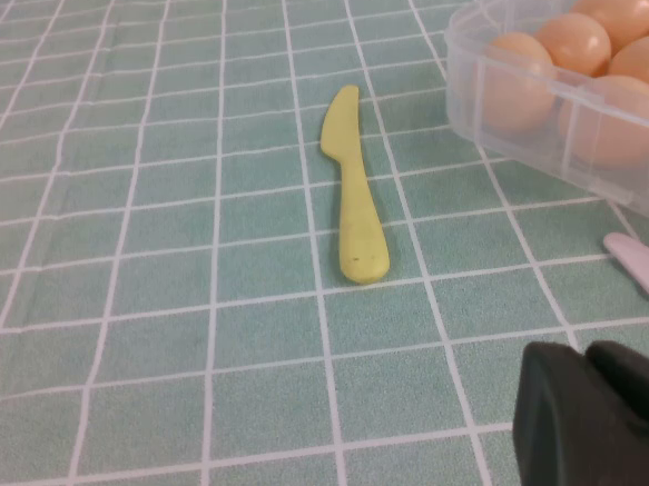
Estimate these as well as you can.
Prompt: In this picture, how far from the camera is the surface at <239, 469>?
A: 237 mm
B: 424 mm
Response: A

Prompt: Check: the surface at <178, 436> nearer than 400 mm to camera?
A: Yes
B: No
Response: A

Prompt: If I'm looking through this camera, how far away is the surface at <402, 106>?
A: 817 mm
B: 406 mm
C: 202 mm
D: 1643 mm
Response: B

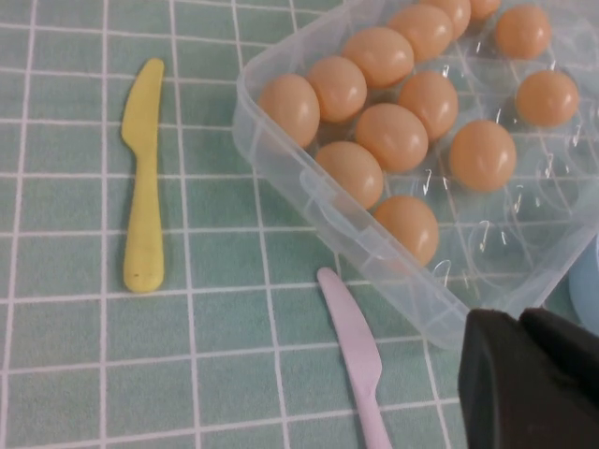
Prompt: In this picture, how far from the camera is the surface at <332, 20>?
A: 387 mm
B: 566 mm
Response: A

Prompt: Check: the surface at <65, 368> nearer than 450 mm to camera?
A: Yes
B: No
Response: A

Prompt: If I'm looking through this camera, how far away is the surface at <105, 179>?
A: 766 mm
B: 355 mm
Response: B

